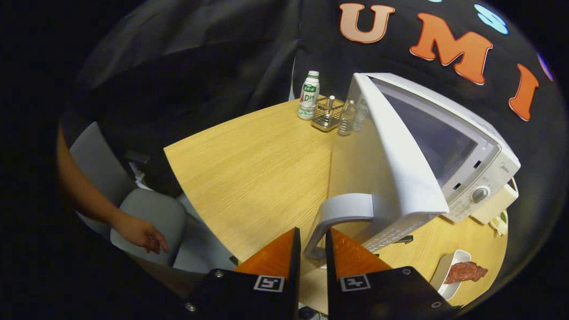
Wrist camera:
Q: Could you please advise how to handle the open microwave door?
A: Hold it by its handle and swing it gently on its hinge without forcing it.
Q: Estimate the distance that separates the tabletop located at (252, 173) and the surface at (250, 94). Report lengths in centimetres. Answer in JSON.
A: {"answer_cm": 76.4}
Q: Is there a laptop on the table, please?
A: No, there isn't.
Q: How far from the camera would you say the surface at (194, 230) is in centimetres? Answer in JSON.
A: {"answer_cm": 93.5}
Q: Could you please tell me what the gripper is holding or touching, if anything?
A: The gripper's fingers appear to be at the white handle of the microwave door.
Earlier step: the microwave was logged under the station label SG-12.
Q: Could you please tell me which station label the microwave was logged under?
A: SG-12
